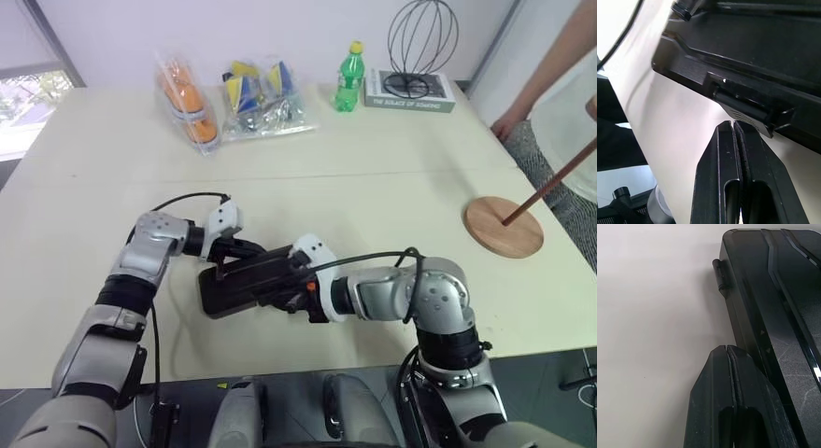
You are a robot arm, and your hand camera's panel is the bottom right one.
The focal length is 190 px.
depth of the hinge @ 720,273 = 120 mm
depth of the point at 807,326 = 85 mm
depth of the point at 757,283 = 100 mm
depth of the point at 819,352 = 79 mm
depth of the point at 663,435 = 82 mm
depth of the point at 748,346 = 88 mm
